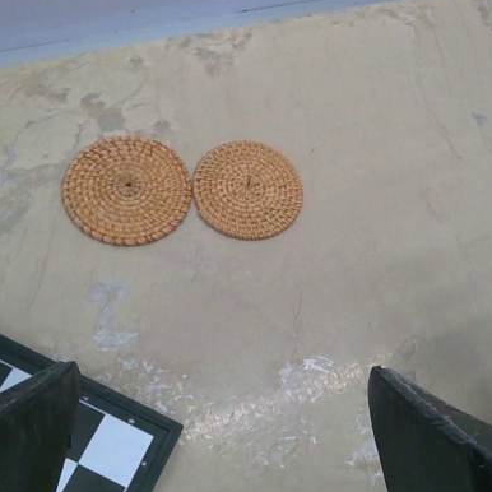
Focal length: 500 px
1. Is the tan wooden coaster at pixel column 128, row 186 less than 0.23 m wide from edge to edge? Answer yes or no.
yes
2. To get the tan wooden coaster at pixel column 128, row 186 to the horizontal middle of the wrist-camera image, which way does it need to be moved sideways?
right
